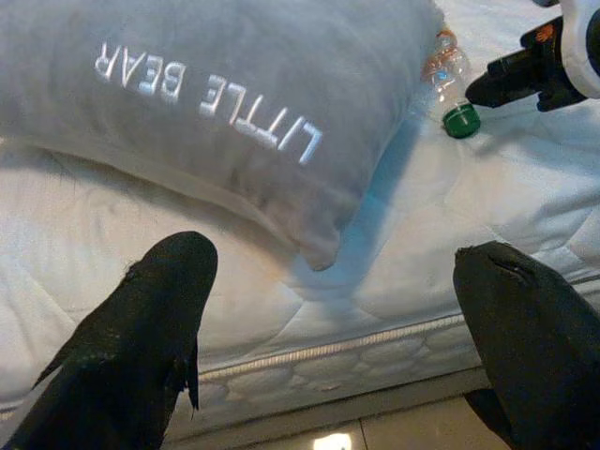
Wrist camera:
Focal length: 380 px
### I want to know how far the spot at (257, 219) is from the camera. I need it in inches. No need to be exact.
Its depth is about 10 in.

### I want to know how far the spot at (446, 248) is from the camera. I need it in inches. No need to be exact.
Its depth is about 12 in.

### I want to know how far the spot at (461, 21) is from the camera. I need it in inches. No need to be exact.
Its depth is about 17 in.

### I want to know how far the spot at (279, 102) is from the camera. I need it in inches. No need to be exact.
Its depth is about 8 in.

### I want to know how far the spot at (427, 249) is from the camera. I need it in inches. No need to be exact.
Its depth is about 12 in.

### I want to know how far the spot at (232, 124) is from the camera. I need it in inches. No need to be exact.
Its depth is about 9 in.

